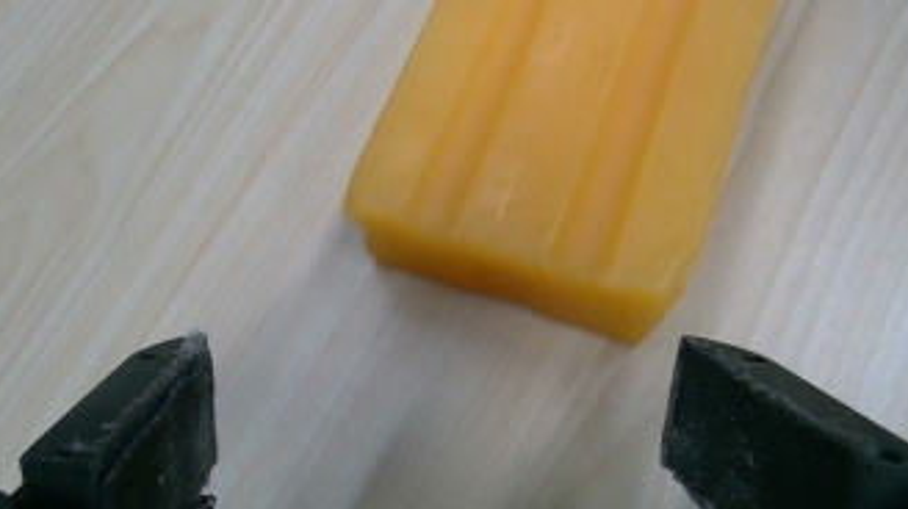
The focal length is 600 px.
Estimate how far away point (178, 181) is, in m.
0.18
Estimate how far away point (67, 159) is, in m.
0.19
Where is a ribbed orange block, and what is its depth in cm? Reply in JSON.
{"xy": [535, 183], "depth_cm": 12.1}
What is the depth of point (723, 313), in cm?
13.7
